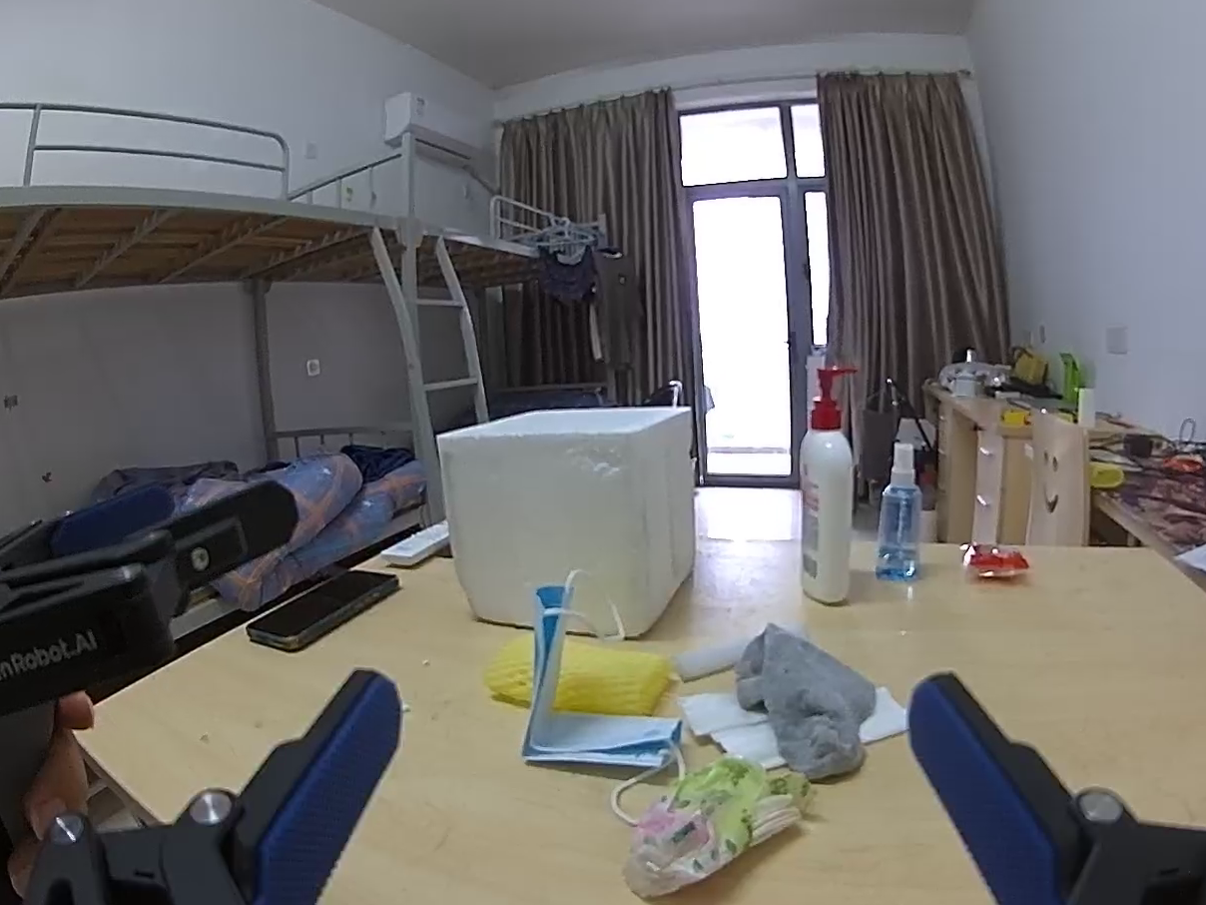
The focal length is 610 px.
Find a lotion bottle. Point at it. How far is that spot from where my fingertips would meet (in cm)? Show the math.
Where the fingertips would meet: at (659, 669), depth ≈ 12.9 cm
Lotion bottle: at (824, 498), depth ≈ 47.4 cm
Forward = object depth - fingertip depth = 47.4 - 12.9 = 34.5 cm
Right of the fingertips ≈ 13.4 cm
Down from the fingertips ≈ -3.8 cm
Distance = sqrt(forward^2 + right^2 + down^2) = sqrt(34.5^2 + 13.4^2 + (-3.8)^2) = 37.2 cm
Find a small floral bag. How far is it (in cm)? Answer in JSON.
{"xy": [712, 823], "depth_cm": 21.9}
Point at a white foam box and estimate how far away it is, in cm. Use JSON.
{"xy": [570, 508], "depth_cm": 43.9}
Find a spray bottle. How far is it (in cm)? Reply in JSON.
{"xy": [898, 525], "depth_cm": 52.0}
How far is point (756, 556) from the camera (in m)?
0.62
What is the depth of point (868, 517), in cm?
313.8
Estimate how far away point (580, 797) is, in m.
0.28
